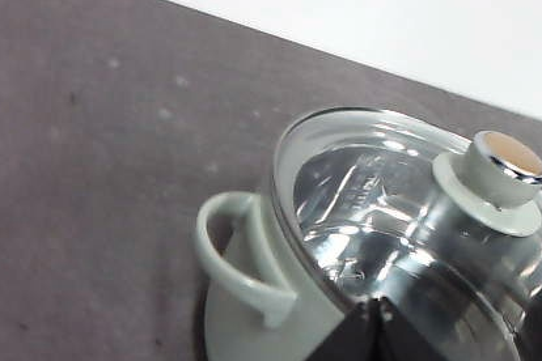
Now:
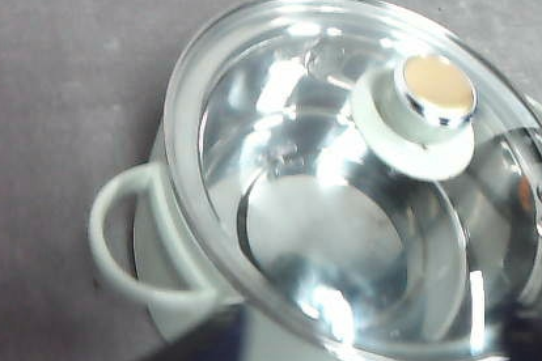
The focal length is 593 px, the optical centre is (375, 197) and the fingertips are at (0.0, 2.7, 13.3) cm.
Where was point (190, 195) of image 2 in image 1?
[286, 212]
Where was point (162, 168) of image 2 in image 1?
[266, 193]
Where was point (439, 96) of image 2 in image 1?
[515, 161]
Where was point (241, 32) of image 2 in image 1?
[341, 130]
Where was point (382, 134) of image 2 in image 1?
[463, 192]
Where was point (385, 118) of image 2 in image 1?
[466, 183]
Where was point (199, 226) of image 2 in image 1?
[292, 232]
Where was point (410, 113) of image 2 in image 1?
[490, 166]
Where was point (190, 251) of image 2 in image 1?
[278, 257]
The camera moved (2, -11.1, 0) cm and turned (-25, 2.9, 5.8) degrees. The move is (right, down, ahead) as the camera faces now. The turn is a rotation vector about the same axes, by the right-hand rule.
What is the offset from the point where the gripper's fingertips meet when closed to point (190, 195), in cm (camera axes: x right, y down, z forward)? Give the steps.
In image 1: (286, 212)
Lens distortion: small
Corrected for the turn = (286, 212) rotated by (25, -2.9, -5.8) degrees = (234, -50)
Disparity in y = -50 - 195 = -245 px
Pixels from centre = -50 - 197 = -247 px
Depth = (focal length × move down - pixels from centre × move ahead) / disparity = (593 × (-11.1) - (-247) × 0) / (-245) = (-6582.3 - 0) / (-245) = -6582.3 / (-245) = 26.9 cm
Right of the camera = (x - centre x) × depth / focal length = (190 - 375) × 26.9 / 593 = -8.4 cm
Down from the camera = (y - centre y) × depth / focal length = (195 - 197) × 26.9 / 593 = -0.1 cm
From the fingertips = (right, down, depth) - fingertips = (-8.4, -0.1, 26.9) - (0.0, 2.7, 13.3) = (-8.4, -2.8, 13.6) cm
Would the fingertips close on that exact spot? no
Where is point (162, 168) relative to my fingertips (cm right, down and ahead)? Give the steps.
In image 1: (266, 193)
Lens distortion: small
Corrected for the turn = (266, 193) rotated by (25, -2.9, -5.8) degrees = (207, -71)
Disparity in y = -71 - 168 = -239 px
Pixels from centre = -71 - 197 = -268 px
Depth = (focal length × move down - pixels from centre × move ahead) / disparity = (593 × (-11.1) - (-268) × 0) / (-239) = (-6582.3 - 0) / (-239) = -6582.3 / (-239) = 27.5 cm
Right of the camera = (x - centre x) × depth / focal length = (162 - 375) × 27.5 / 593 = -9.9 cm
Down from the camera = (y - centre y) × depth / focal length = (168 - 197) × 27.5 / 593 = -1.3 cm
From the fingertips = (right, down, depth) - fingertips = (-9.9, -1.3, 27.5) - (0.0, 2.7, 13.3) = (-9.9, -4.0, 14.2) cm
Would the fingertips close on that exact spot? no
